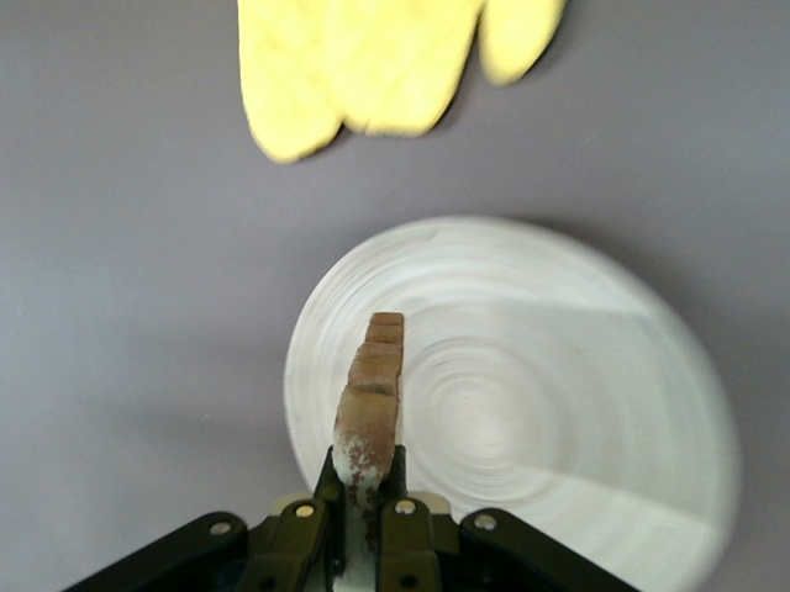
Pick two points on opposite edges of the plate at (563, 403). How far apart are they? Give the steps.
Actual size: about 30.2 cm
Opposite edges: (299, 317), (738, 455)
Size in the image = sqrt((738 - 299)^2 + (455 - 317)^2) = 460 px
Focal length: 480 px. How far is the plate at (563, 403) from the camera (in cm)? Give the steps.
Distance from the camera = focal length * actual size / size in the image = 480 * 30.2 / 460 = 31.5 cm
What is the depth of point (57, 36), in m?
0.483
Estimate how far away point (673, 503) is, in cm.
28.1
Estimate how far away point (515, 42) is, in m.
0.282
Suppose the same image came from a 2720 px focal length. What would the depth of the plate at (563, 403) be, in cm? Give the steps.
Distance from the camera = focal length * actual size / size in the image = 2720 * 30.2 / 460 = 178.6 cm
